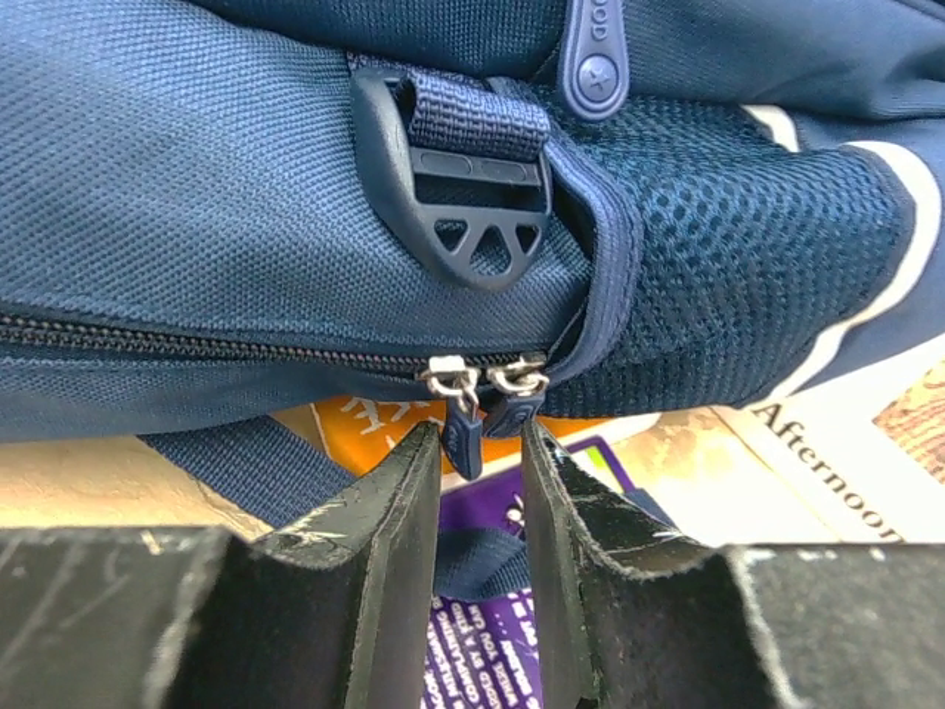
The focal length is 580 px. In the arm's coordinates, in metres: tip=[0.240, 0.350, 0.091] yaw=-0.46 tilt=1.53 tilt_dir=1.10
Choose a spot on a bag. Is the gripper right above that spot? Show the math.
Bag: pixel (507, 207)
Spot straight below the gripper: (479, 433)
Error right in the picture ≈ -0.001 m
Error up in the picture ≈ 0.009 m
Picture right, in the arm's axes = (cos(yaw), sin(yaw)) = (cos(-0.46), sin(-0.46)) = (0.896, -0.444)
Picture up, in the arm's axes = (-sin(yaw), cos(yaw)) = (0.444, 0.896)
Move = error right · picture right + error up · picture up = -0.001 · (0.896, -0.444) + 0.009 · (0.444, 0.896) = (0.003, 0.009) m
Target = tip + move = (0.240, 0.350) + (0.003, 0.009) = (0.243, 0.359) m
Length of the move = √(0.003² + 0.009²) = 0.009 m
Lined up (within 0.02 m)? 0.009 < 0.02, so yes
